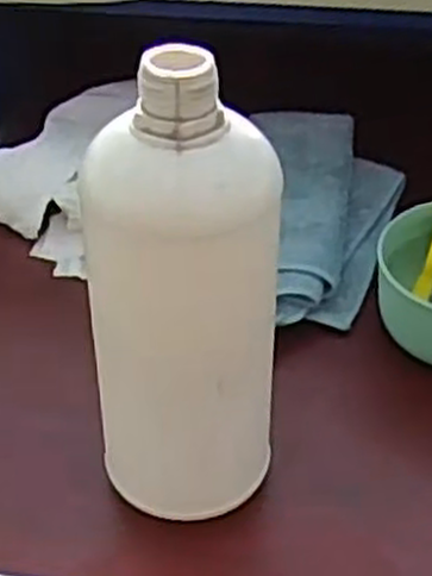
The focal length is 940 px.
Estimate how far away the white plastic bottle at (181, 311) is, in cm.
41.7
